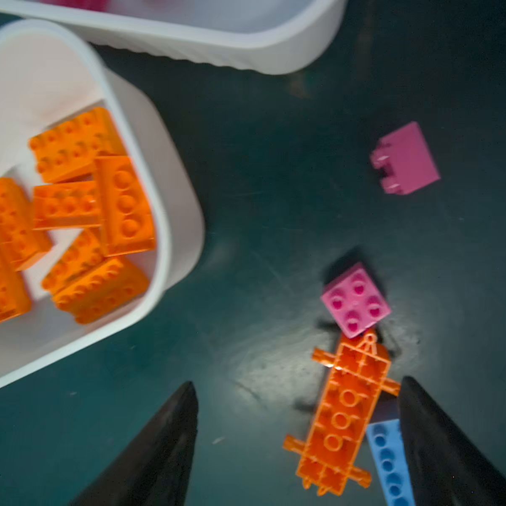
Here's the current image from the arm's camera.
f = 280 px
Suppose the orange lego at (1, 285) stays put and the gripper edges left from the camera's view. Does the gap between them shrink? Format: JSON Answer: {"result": "yes"}
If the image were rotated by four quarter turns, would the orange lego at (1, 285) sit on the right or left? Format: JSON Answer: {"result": "left"}
